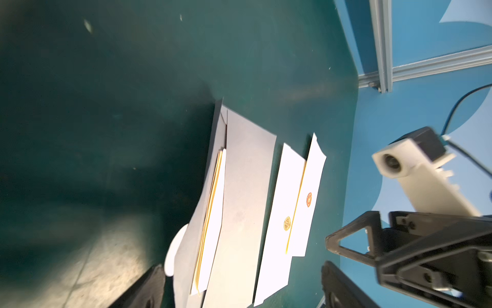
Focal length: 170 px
In the camera's view, shifting the gripper which way, right or left, would widen the sideways gap to the gold seal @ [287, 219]?
left
If the gold seal switched sides relative to the gripper, would it end up on the camera's right?
no
